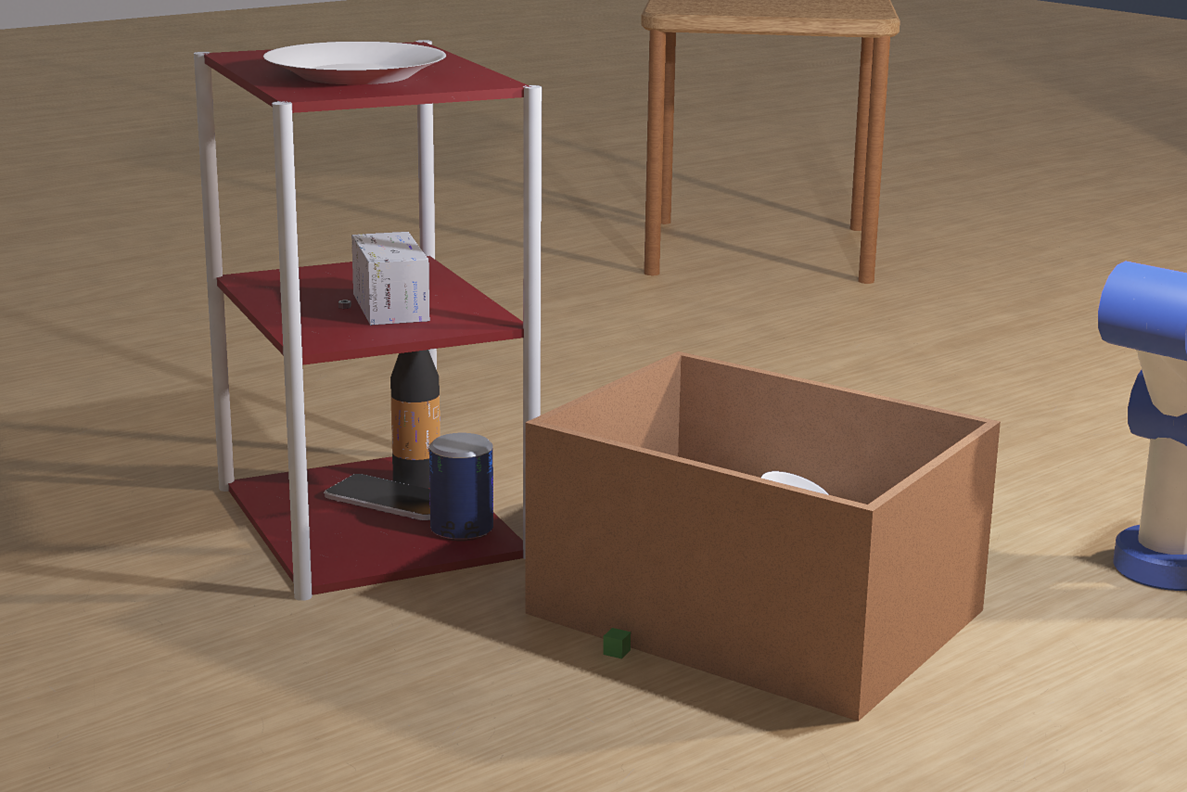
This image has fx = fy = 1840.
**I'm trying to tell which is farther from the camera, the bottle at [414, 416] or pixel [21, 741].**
bottle at [414, 416]

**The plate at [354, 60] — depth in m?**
2.06

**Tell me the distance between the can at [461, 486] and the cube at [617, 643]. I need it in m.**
0.32

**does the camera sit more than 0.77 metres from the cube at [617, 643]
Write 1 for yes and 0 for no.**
1

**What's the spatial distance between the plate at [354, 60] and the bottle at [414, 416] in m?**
0.45

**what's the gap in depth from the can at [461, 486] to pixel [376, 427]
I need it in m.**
0.41

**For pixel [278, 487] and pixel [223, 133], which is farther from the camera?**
pixel [223, 133]

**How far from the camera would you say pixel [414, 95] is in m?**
1.90

